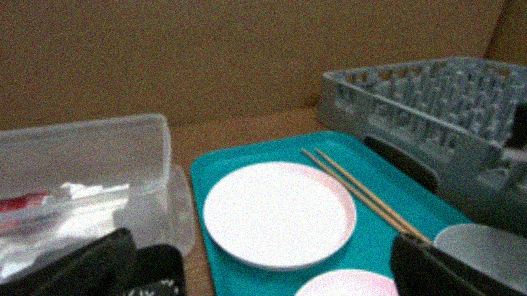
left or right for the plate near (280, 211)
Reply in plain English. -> To grasp the plate near (280, 211), the jaws have to slide right.
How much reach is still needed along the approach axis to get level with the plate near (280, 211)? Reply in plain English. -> In the gripper's forward direction, the gap from the tips to the plate near (280, 211) measures 206 millimetres.
